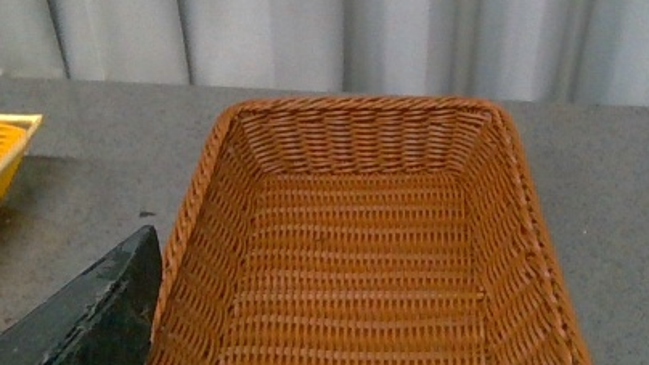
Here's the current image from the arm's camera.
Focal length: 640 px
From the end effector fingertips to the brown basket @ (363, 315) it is 0.341 m.
